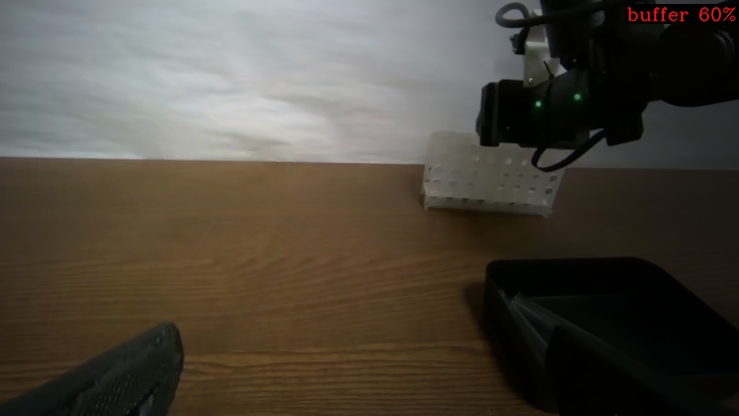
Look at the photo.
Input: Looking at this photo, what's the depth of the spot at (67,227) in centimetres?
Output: 43.3 centimeters
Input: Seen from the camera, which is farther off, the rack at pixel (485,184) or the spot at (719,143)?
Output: the spot at (719,143)
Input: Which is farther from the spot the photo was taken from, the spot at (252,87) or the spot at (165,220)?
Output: the spot at (252,87)
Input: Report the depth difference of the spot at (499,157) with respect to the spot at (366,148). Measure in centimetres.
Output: -14.7 centimeters
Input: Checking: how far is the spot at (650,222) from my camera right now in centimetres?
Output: 54.0 centimeters
